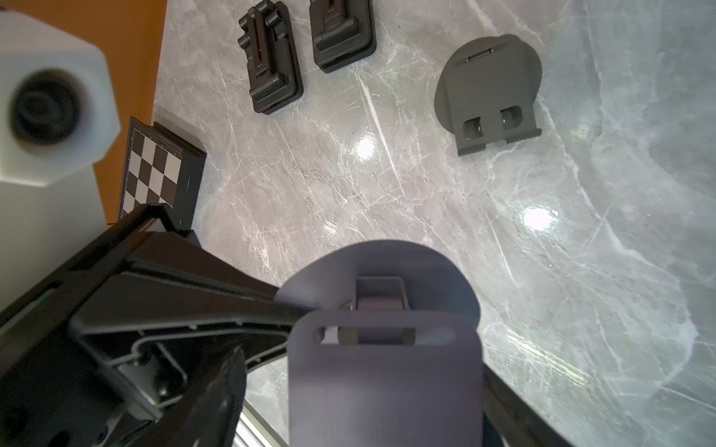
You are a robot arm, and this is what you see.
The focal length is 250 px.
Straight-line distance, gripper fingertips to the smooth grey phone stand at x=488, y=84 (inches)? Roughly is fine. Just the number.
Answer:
9
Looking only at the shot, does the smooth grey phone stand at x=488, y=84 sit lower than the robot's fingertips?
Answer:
no
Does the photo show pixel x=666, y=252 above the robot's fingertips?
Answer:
yes
